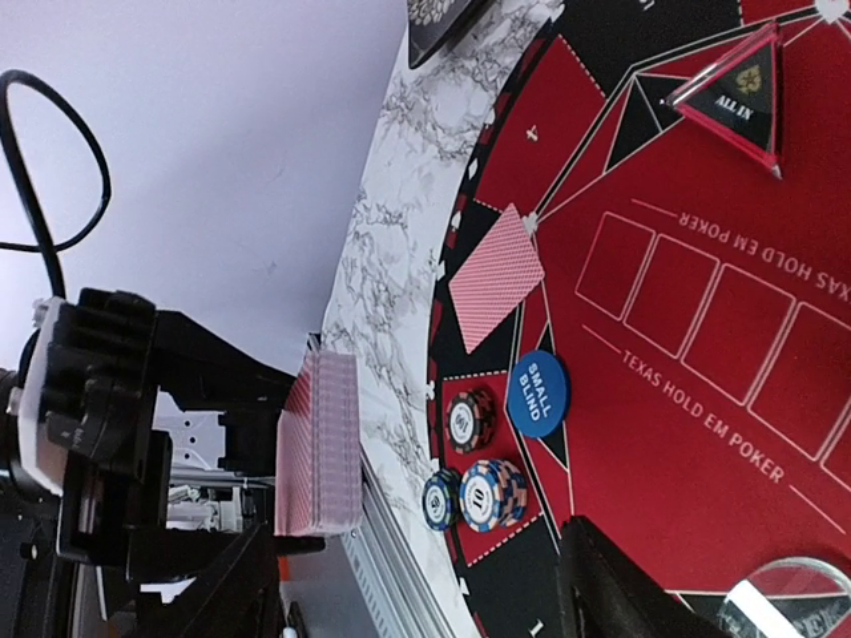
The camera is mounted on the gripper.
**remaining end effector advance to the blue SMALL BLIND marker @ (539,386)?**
That'd be 14.0 cm.

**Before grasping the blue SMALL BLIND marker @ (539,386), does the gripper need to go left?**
no

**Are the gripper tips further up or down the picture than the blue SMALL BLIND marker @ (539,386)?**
In the picture, the gripper tips appear further down.

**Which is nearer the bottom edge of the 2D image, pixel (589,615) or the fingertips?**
Pixel (589,615) is closer to the bottom edge than the fingertips.

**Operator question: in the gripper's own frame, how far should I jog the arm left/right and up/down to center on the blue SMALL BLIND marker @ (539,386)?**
You'd move 6.8 cm to the right and 5.4 cm down.

